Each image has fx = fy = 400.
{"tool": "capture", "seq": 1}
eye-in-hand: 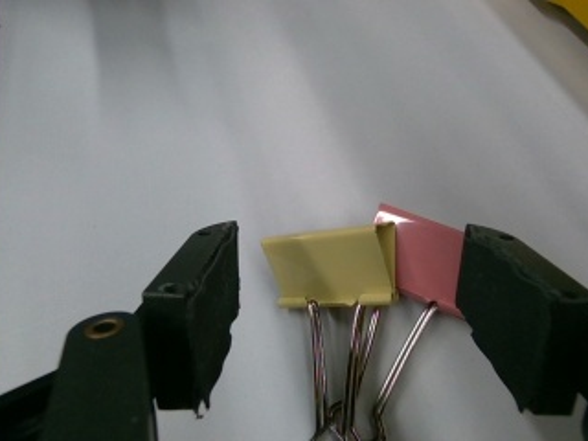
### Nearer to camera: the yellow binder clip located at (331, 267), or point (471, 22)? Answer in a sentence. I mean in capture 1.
Looking at the yellow binder clip located at (331, 267) and point (471, 22), the camera sits closer to the yellow binder clip located at (331, 267).

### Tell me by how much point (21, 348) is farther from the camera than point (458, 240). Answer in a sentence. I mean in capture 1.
Point (21, 348) sits deeper in the scene than point (458, 240), by 0.026 metres.

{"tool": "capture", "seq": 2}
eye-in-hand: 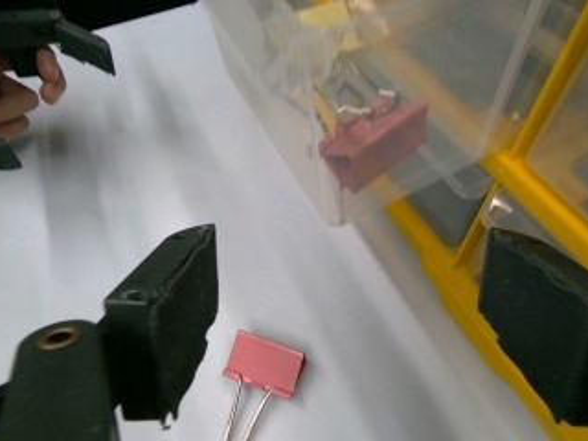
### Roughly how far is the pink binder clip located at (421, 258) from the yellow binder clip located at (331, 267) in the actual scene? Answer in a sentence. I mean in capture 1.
Going straight from the pink binder clip located at (421, 258) to the yellow binder clip located at (331, 267) covers 0.031 metres.

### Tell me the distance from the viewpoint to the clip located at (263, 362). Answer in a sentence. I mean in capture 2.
The depth of the clip located at (263, 362) is 0.224 metres.

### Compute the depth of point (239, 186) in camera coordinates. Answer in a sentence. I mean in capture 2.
Point (239, 186) appears at a camera distance of 0.320 metres.

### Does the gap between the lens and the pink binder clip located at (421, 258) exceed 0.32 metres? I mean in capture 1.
No

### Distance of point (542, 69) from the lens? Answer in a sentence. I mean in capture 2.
Point (542, 69) has a depth from the camera of 0.125 metres.

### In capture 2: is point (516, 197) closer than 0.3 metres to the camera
Yes

